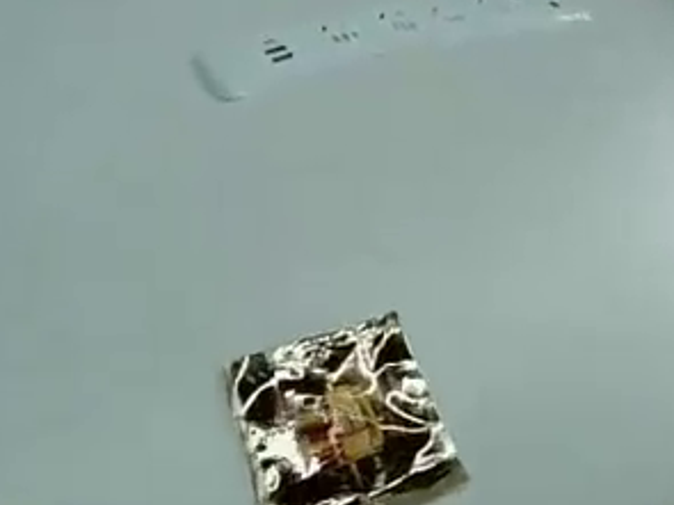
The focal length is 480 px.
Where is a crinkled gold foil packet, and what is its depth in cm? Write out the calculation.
Position in the image: (341, 430)
Edge pixels: (247, 459), (428, 390)
Size in the image = √((428 - 247)² + (459 - 390)²) = 194 px
Physical size ≈ 6.5 cm
Distance = focal length · physical size / size in the image = 480 · 6.5 / 194 = 16.1 cm
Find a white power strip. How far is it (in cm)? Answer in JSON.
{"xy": [375, 33], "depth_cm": 26.3}
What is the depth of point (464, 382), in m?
0.164
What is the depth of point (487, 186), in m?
0.205
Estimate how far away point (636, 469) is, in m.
0.147
